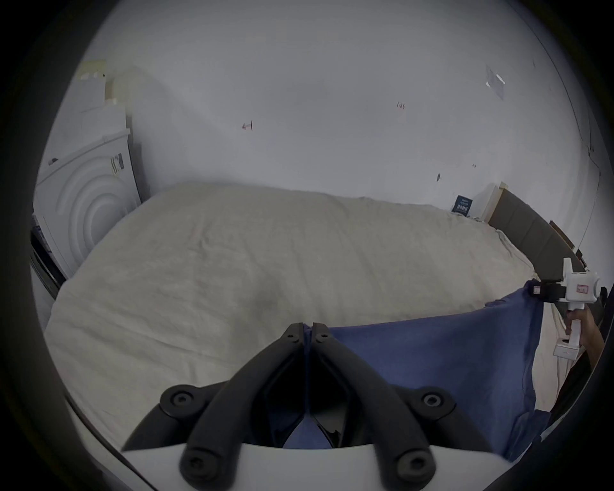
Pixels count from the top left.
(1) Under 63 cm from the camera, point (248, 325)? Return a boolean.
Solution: True
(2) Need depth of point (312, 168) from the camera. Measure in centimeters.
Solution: The camera is 76.4 cm from point (312, 168).
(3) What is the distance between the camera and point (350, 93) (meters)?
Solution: I'd say 0.556 m.
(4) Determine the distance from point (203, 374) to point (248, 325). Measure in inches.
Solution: I'd say 4.4 in.
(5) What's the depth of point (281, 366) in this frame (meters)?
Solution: It's 0.068 m away.
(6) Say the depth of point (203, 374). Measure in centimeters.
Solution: 19.3 cm from the camera.
